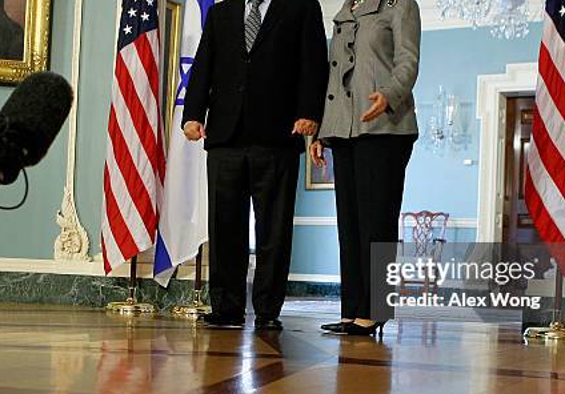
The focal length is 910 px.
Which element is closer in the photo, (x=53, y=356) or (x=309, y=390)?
(x=309, y=390)

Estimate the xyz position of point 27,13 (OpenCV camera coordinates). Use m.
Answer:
(-1.59, -1.15, 5.73)

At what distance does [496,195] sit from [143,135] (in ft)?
21.5

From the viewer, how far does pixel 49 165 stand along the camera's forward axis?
5.63 m

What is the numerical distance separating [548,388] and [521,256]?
9.07 m

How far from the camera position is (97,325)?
12.4 ft

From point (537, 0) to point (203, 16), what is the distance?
21.8 feet

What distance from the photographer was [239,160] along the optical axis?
3.84 meters

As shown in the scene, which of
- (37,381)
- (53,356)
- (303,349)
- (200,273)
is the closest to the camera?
(37,381)

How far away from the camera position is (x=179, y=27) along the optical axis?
8047mm

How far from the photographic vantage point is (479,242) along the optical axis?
10690mm

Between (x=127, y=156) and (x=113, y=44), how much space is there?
38.0 inches

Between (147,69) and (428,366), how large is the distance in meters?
3.04

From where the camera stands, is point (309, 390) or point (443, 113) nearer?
point (309, 390)

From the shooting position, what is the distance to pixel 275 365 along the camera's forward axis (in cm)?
244

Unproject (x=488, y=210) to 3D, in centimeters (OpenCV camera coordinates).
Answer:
(241, 16, 1067)

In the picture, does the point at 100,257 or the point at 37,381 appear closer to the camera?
the point at 37,381

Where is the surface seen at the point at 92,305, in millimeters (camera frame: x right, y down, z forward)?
(-1134, 648, 5487)

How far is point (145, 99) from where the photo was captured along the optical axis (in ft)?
16.8

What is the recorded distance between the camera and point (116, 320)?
419 centimetres

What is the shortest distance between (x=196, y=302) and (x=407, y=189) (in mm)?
6725

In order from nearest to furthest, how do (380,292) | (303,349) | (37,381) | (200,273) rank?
(37,381)
(303,349)
(380,292)
(200,273)

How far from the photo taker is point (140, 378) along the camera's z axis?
2047mm
